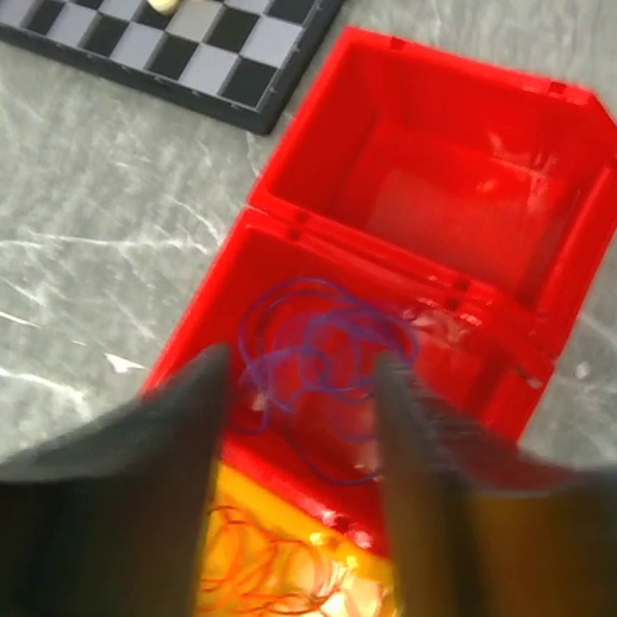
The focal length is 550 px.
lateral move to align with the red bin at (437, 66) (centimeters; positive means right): +6.5
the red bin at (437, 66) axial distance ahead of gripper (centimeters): 20.1
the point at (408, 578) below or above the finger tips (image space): below
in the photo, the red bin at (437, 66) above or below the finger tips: above
